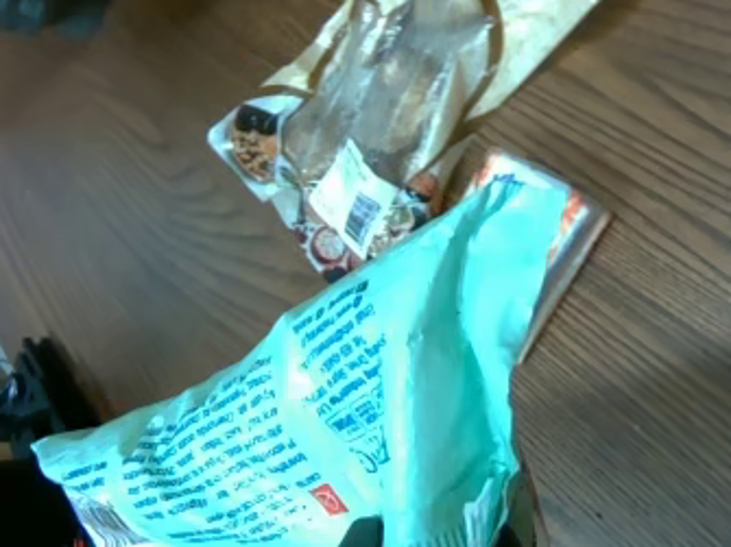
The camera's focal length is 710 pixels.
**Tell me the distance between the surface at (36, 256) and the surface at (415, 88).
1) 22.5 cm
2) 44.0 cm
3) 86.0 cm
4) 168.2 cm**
2)

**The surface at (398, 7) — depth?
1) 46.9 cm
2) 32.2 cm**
2)

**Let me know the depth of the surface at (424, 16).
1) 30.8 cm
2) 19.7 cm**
1)

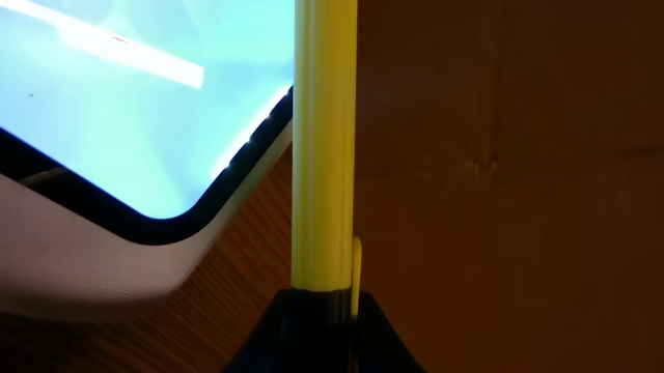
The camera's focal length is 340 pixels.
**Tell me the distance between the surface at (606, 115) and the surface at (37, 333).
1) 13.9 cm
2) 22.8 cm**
2)

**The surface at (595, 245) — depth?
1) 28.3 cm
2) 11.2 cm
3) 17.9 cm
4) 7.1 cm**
3)

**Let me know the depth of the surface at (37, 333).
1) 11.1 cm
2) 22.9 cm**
1)

